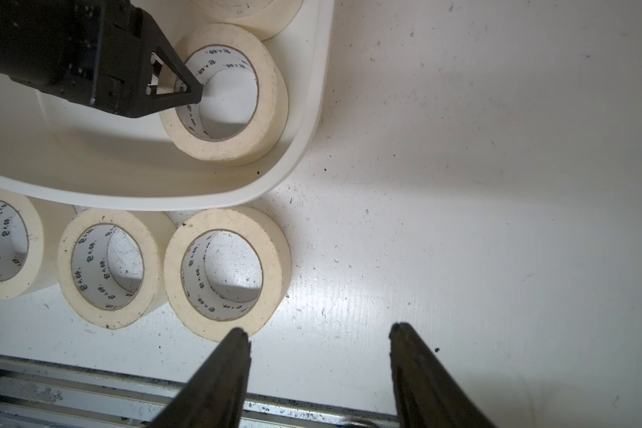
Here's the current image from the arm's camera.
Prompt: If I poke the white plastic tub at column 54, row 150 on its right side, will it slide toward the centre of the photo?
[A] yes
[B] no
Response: [B]

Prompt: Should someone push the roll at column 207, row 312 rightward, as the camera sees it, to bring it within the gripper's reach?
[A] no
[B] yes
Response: [B]

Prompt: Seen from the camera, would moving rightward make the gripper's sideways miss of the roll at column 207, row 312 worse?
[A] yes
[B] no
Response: [A]

